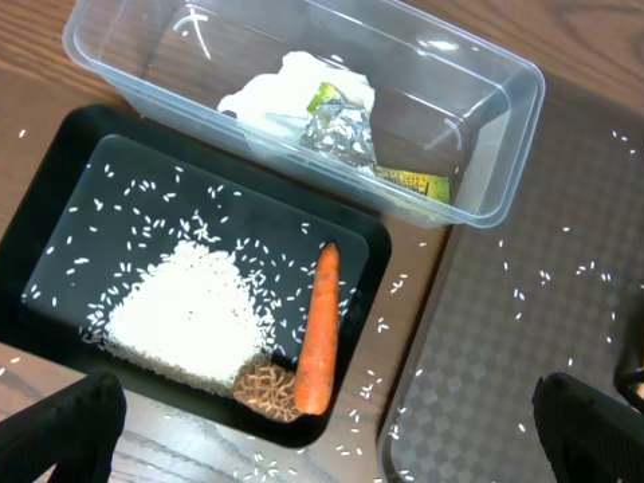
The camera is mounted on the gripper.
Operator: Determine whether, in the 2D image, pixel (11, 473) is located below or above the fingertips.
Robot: below
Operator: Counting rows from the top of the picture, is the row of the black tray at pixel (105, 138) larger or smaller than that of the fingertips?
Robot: smaller
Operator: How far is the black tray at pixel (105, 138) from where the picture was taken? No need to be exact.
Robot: 36cm
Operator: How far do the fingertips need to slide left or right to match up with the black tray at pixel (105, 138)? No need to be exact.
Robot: left by 19cm
